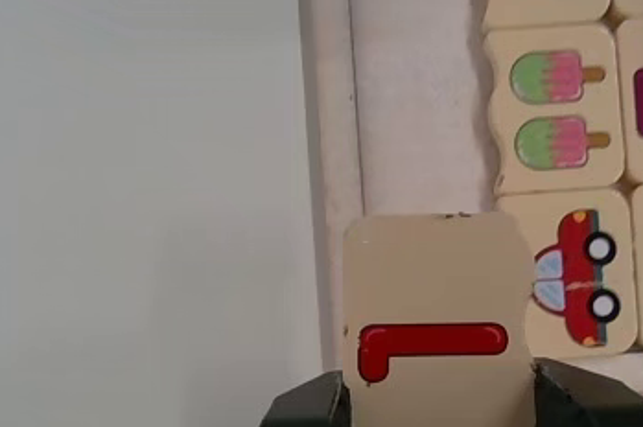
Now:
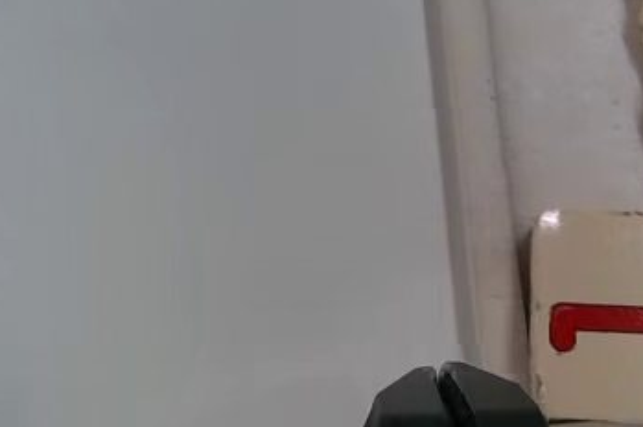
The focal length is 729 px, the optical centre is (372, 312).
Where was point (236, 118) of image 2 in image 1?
[133, 107]
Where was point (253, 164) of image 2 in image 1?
[149, 150]
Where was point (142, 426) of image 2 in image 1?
[66, 370]
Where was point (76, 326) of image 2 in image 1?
[5, 288]
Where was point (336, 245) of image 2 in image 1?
[219, 223]
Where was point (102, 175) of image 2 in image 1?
[18, 156]
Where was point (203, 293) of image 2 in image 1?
[110, 262]
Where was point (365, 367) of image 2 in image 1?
[243, 324]
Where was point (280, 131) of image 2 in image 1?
[172, 120]
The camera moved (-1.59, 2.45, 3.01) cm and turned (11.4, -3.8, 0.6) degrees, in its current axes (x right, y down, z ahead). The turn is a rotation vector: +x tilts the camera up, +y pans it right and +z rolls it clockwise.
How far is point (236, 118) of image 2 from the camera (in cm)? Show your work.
Same point in image 1: (133, 107)
Lens distortion: small
With the camera's turn undone = (133, 107) rotated by (-11.4, 3.8, -0.6) degrees = (191, 262)
Shift in y = 262 - 118 = 144 px
Pixels from centre = 262 - 312 = -50 px
Depth = (focal length * move down - pixels from centre * move ahead) / shift = (729 * 2.45 - (-50) * 3.01) / 144 = (1786.05 - (-150.5)) / 144 = 1936.55 / 144 = 13.4 cm
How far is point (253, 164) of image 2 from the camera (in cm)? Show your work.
Same point in image 1: (149, 150)
Lens distortion: small
With the camera's turn undone = (149, 150) rotated by (-11.4, 3.8, -0.6) degrees = (205, 301)
Shift in y = 301 - 164 = 137 px
Pixels from centre = 301 - 312 = -11 px
Depth = (focal length * move down - pixels from centre * move ahead) / shift = (729 * 2.45 - (-11) * 3.01) / 137 = (1786.05 - (-33.11)) / 137 = 1819.16 / 137 = 13.3 cm
